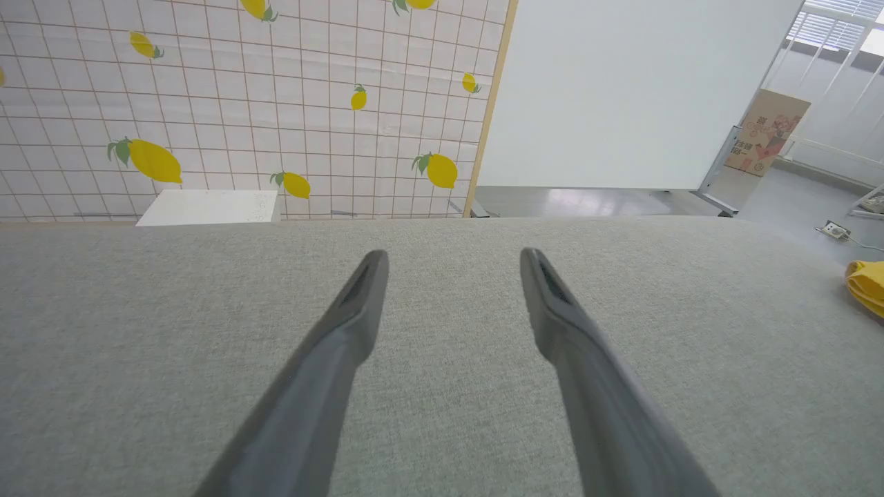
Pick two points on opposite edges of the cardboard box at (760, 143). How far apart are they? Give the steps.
True span ≈ 49.7 cm
Opposite edges: (747, 171), (785, 95)
Span in the image = √((785 - 747)² + (171 - 95)²) = 85 px
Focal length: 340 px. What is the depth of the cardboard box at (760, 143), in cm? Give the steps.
Depth = focal length × true span / span in the image = 340 × 49.7 / 85 = 198.8 cm
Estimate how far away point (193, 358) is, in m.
0.16
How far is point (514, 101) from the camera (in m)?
0.96
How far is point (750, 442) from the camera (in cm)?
16.5
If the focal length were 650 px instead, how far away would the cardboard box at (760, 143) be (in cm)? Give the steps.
Depth = focal length × true span / span in the image = 650 × 49.7 / 85 = 380.1 cm
